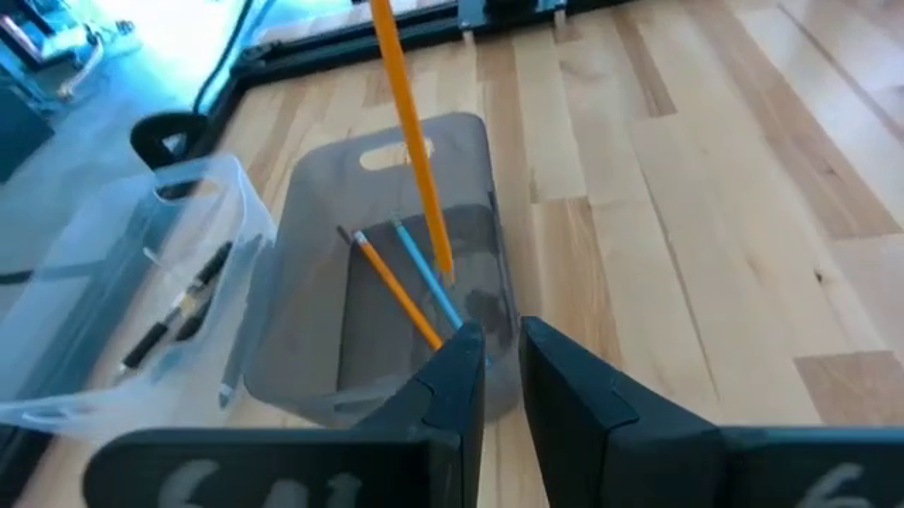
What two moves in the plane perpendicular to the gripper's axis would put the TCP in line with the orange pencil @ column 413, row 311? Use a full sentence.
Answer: Aligning the claw with the orange pencil @ column 413, row 311 in the gripper's own frame takes 4 cm left and 9 cm down.
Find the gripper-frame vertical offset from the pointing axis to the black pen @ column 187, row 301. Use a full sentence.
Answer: The gripper's vertical error to the black pen @ column 187, row 301, expressed in its own frame, is 10 cm down.
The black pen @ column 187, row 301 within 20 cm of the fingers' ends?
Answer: Nope.
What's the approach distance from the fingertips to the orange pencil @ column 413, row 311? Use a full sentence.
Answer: Counting only the direction the gripper points, the orange pencil @ column 413, row 311 is ahead of the jaw tips by 19 cm.
